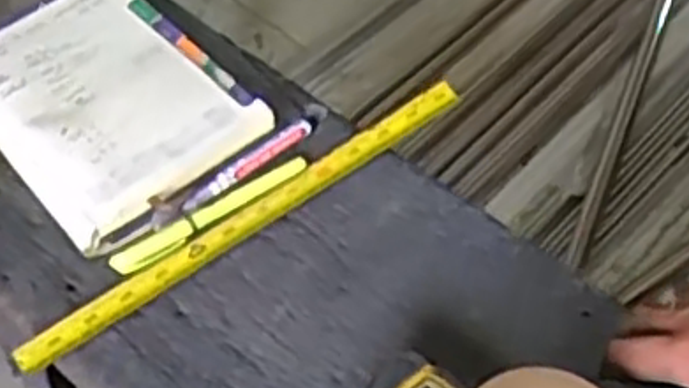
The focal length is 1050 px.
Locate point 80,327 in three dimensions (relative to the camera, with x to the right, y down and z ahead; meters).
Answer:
(-0.162, 0.081, 0.652)

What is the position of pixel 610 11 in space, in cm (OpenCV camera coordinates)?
(33.1, -22.6, 128.3)

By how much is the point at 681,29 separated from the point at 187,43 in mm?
728

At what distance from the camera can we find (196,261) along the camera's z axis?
26.67 inches

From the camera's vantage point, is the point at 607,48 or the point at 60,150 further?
the point at 607,48

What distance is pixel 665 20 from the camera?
1264mm

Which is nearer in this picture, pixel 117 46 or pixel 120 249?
pixel 120 249

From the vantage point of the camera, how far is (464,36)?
131.7 cm

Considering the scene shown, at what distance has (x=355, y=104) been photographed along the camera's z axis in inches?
50.44

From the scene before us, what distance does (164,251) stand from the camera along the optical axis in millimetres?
677

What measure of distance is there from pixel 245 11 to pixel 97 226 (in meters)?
0.72

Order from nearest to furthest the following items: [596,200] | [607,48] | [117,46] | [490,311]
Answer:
1. [490,311]
2. [117,46]
3. [596,200]
4. [607,48]

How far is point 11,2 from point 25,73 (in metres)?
0.56

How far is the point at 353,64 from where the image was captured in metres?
1.31

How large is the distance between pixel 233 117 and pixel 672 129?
661 millimetres

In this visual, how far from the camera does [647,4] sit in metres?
1.27

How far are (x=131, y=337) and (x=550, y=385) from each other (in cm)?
26.6

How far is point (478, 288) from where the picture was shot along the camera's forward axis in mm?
659

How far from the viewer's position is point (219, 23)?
134.1 centimetres

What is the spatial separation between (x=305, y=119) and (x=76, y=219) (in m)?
0.17

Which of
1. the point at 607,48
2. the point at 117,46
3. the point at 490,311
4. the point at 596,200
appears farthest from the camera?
the point at 607,48

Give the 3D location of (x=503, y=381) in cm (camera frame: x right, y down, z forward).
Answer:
(7.9, 9.4, 52.7)
